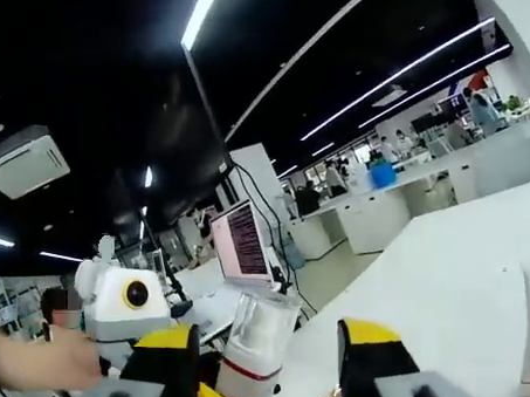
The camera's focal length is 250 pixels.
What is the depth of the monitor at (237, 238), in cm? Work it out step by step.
Real size ≈ 23.0 cm
Opposite edges: (229, 210), (250, 283)
Apparent size = sqrt((250 - 229)^2 + (283 - 210)^2) = 76 px
Depth = focal length * real size / apparent size = 250 * 23.0 / 76 = 75.7 cm
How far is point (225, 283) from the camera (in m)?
0.890
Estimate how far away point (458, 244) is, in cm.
56.3
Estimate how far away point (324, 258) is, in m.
3.669
